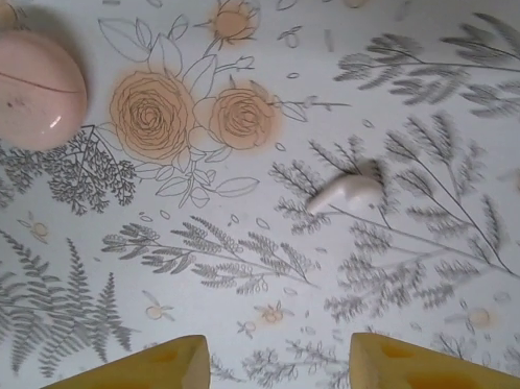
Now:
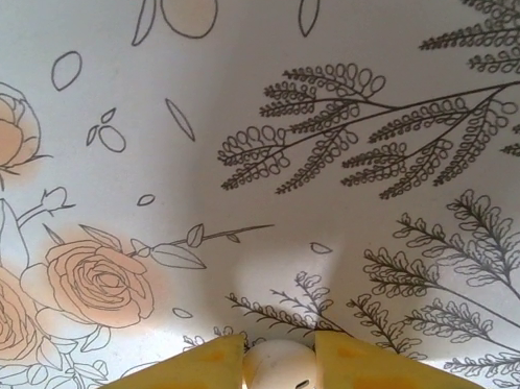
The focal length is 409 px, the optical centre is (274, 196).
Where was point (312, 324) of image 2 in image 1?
[348, 169]
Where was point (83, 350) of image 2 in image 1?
[206, 161]
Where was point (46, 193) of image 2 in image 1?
[241, 58]
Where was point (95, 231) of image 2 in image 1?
[257, 85]
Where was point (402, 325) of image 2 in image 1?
[392, 179]
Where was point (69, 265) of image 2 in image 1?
[230, 102]
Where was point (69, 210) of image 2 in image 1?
[249, 70]
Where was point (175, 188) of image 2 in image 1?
[311, 73]
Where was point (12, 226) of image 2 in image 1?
[210, 71]
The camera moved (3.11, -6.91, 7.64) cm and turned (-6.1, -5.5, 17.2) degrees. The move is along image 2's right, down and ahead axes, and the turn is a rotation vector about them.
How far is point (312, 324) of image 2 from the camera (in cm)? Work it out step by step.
In image 1: (348, 169)
Lens distortion: small
Without the rotation = (348, 169) rotated by (6.1, 5.5, -17.2) degrees = (372, 97)
Disparity in y = 97 - 324 = -227 px
Pixels from centre = 97 - 196 = -99 px
Depth = (focal length · move down - pixels from centre · move ahead) / disparity = (409 · (-6.91) - (-99) · 7.64) / (-227) = (-2826.19 - (-756.36)) / (-227) = -2069.83 / (-227) = 9.1 cm
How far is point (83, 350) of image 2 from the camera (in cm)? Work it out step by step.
In image 1: (206, 161)
Lens distortion: small
Without the rotation = (206, 161) rotated by (6.1, 5.5, -17.2) degrees = (231, 134)
Disparity in y = 134 - 350 = -216 px
Pixels from centre = 134 - 196 = -62 px
Depth = (focal length · move down - pixels from centre · move ahead) / disparity = (409 · (-6.91) - (-62) · 7.64) / (-216) = (-2826.19 - (-473.68)) / (-216) = -2352.51 / (-216) = 10.9 cm
